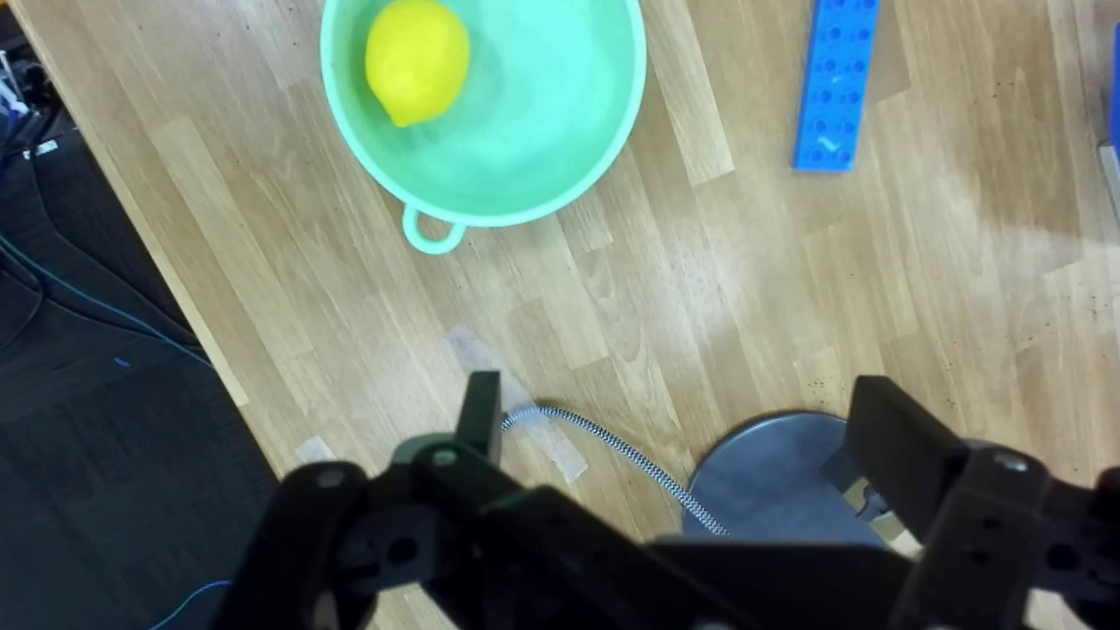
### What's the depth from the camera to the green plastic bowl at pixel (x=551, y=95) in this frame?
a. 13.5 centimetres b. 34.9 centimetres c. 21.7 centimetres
b

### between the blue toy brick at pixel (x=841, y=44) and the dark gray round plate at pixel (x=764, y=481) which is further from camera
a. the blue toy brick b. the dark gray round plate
b

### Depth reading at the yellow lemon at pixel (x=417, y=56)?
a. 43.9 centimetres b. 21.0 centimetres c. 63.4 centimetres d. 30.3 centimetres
d

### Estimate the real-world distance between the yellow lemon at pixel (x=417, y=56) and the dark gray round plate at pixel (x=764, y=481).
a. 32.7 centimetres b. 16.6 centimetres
a

